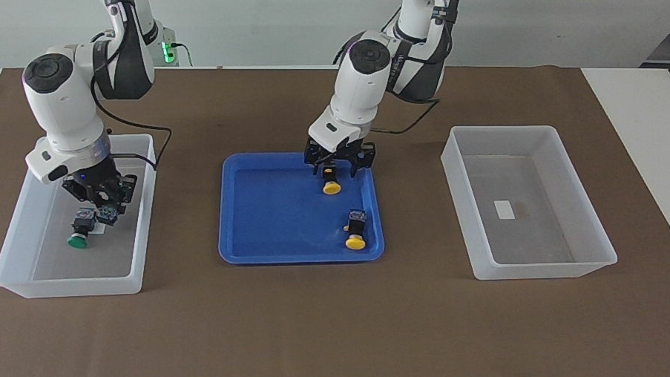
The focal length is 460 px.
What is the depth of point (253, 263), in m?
0.90
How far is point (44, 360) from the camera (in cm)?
80.4
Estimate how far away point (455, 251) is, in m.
0.94
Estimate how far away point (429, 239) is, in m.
0.96
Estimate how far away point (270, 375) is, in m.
0.79
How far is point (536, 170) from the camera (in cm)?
106.4
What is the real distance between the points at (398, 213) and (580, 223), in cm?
36.3
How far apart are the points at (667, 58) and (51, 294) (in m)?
3.02
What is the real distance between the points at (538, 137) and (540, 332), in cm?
42.9
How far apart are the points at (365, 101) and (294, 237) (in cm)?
33.4
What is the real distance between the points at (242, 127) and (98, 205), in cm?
39.0
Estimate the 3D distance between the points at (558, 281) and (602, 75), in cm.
67.9
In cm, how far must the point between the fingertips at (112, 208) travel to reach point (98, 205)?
3.3
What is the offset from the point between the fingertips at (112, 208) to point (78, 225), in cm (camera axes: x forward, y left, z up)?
0.9, 7.3, -3.6
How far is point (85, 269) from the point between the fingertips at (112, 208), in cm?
12.6
